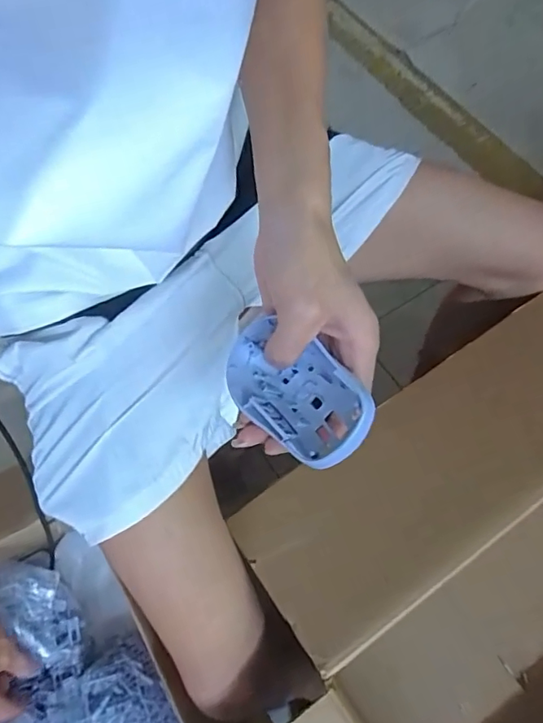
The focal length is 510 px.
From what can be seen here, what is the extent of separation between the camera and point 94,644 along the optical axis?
0.59 m

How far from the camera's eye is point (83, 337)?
16.18 inches

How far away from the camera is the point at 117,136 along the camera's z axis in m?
0.29

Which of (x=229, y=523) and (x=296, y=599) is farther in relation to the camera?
(x=229, y=523)

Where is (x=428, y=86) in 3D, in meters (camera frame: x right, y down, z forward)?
(0.387, -0.674, 1.329)

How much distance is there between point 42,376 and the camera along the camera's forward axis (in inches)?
16.56

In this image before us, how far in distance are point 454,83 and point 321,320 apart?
1.54m

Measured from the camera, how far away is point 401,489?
42.8 centimetres

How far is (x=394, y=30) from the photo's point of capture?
160.8 cm

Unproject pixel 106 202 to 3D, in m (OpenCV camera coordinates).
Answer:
(-0.101, -0.096, 0.322)

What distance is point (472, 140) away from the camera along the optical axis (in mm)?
1352

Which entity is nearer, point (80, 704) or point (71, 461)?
point (71, 461)

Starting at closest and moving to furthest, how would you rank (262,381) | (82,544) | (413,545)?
(262,381) < (413,545) < (82,544)

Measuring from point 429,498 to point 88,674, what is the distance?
41.8cm

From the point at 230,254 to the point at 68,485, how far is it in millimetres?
239

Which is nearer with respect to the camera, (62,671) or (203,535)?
(203,535)

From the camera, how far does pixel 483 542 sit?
0.37 meters

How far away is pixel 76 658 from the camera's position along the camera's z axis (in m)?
0.54

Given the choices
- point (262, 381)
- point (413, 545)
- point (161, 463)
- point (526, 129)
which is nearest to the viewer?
point (262, 381)

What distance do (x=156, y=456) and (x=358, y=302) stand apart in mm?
224

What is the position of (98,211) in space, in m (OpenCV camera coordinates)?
(-0.107, -0.092, 0.326)

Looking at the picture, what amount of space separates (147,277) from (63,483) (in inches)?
7.24

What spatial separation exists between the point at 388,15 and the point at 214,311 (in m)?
1.56
